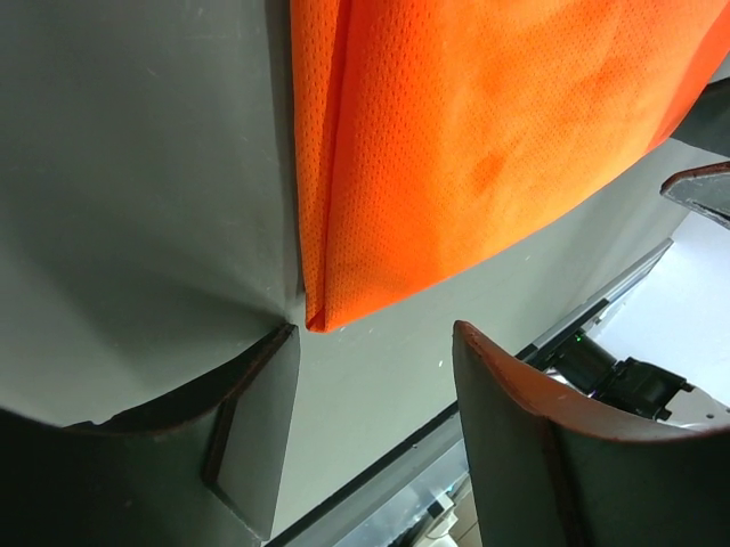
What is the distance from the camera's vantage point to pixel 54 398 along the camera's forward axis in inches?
4.16

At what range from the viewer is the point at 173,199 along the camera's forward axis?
0.303 feet

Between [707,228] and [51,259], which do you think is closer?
[51,259]

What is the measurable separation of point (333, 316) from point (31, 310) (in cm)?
7.8

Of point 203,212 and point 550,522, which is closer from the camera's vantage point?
point 550,522

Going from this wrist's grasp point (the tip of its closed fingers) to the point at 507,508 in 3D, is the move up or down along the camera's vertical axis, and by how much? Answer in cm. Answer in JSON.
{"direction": "down", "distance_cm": 2.6}

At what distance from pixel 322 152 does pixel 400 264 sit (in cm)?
5.2

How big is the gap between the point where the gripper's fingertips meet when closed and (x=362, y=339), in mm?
48

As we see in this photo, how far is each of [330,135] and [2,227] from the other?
0.208ft

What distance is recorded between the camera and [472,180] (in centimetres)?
13.6

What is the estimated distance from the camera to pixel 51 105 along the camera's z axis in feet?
0.223

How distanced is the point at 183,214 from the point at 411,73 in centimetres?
5.7

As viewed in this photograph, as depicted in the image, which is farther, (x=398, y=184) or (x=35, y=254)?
(x=398, y=184)

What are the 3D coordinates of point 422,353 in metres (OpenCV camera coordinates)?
(0.031, 0.047, 0.264)

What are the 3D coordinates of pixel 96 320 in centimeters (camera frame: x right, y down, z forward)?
(-6.2, 1.0, 9.9)

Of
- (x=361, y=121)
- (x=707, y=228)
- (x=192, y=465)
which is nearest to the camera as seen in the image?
(x=192, y=465)

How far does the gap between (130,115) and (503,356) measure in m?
0.094

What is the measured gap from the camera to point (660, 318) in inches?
31.45

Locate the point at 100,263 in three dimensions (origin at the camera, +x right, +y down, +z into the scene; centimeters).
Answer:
(-5.5, -0.2, 9.1)

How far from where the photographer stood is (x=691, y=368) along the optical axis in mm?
788

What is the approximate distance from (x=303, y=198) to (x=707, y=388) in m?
0.930

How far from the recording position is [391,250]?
0.440 feet

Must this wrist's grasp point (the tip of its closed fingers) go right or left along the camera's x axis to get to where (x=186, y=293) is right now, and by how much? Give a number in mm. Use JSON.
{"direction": "left", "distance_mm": 47}

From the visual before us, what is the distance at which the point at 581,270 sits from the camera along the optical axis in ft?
1.336

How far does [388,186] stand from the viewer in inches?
4.48

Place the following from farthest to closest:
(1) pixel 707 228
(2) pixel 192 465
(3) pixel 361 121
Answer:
(1) pixel 707 228 → (3) pixel 361 121 → (2) pixel 192 465

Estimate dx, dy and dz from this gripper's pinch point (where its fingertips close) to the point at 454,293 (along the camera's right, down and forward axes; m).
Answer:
(0.043, -0.009, 0.084)
